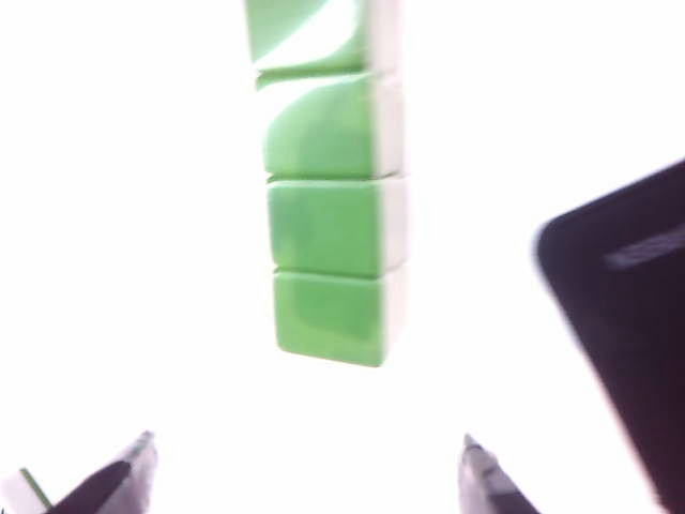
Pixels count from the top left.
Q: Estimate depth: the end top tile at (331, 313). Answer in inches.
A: 6.6 inches
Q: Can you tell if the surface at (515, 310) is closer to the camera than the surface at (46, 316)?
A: Yes
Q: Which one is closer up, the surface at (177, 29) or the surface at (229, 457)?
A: The surface at (177, 29)
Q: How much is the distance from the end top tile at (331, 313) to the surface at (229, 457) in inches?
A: 5.5 inches
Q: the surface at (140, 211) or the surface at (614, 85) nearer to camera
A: The surface at (614, 85)
